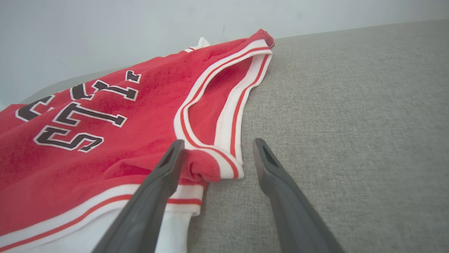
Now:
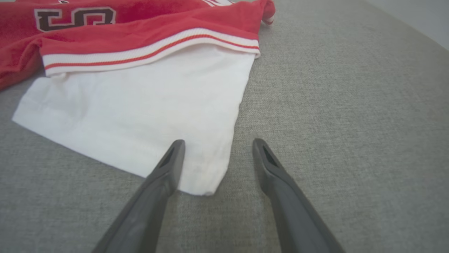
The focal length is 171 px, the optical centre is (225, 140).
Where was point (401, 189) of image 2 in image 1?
out of view
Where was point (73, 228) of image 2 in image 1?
out of view
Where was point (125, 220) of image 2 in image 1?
on the gripper
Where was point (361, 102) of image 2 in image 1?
out of view
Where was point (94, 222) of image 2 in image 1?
out of view
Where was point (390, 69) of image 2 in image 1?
out of view
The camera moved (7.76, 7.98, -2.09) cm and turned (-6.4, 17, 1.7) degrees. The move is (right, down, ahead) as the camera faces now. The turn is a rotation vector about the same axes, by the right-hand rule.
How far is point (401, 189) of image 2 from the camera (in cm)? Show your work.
Same point in image 1: out of view, so can't triangulate
Estimated depth ≈ 9.2 cm
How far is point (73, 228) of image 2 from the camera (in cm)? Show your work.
Same point in image 1: out of view, so can't triangulate
Estimated depth ≈ 8.4 cm
